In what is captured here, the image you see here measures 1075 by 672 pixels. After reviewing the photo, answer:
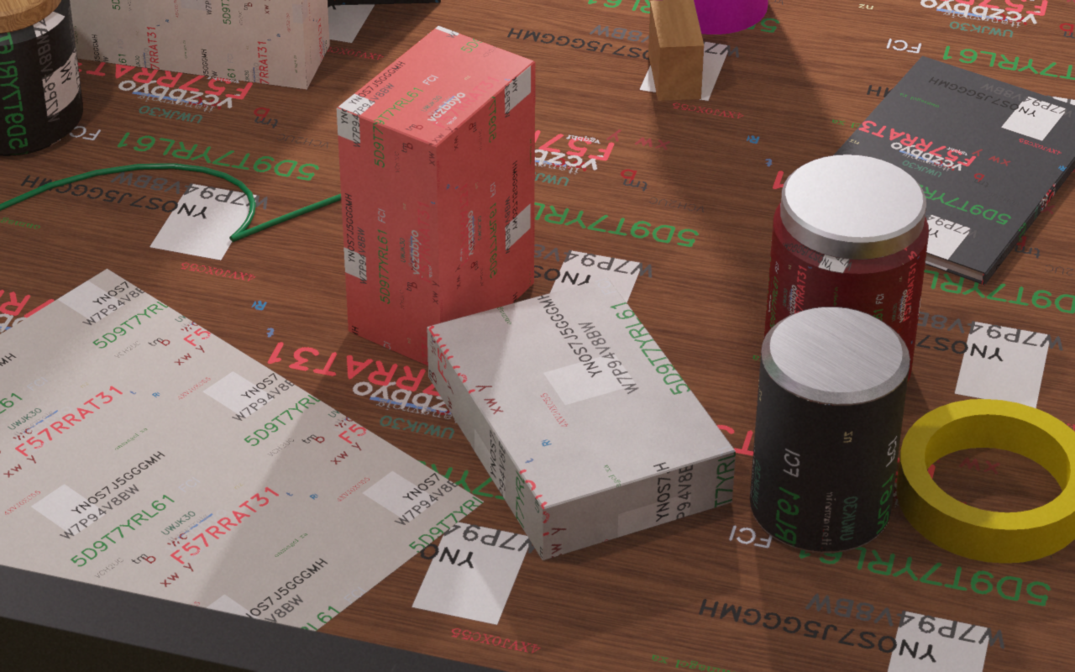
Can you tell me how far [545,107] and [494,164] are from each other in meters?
0.241

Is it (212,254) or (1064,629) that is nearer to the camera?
(1064,629)

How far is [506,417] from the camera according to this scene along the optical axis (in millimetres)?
1381

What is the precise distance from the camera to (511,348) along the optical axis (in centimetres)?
142.4

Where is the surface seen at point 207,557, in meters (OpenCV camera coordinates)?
(-0.170, 0.114, 1.353)

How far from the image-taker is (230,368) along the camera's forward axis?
146.8 cm

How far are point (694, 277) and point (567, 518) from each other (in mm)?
243

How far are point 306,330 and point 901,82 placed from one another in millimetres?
434

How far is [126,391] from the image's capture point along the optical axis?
1452 millimetres

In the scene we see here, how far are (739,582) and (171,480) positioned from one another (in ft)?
1.005

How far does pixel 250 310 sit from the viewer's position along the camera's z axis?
4.945 feet

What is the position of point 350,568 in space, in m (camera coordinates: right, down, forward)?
(-0.096, 0.119, 1.347)

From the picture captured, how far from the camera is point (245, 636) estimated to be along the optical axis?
778 millimetres

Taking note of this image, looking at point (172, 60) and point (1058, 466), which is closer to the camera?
point (1058, 466)

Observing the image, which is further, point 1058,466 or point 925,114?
point 925,114

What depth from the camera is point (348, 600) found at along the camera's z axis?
4.363ft

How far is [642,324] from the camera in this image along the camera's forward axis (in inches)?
56.71
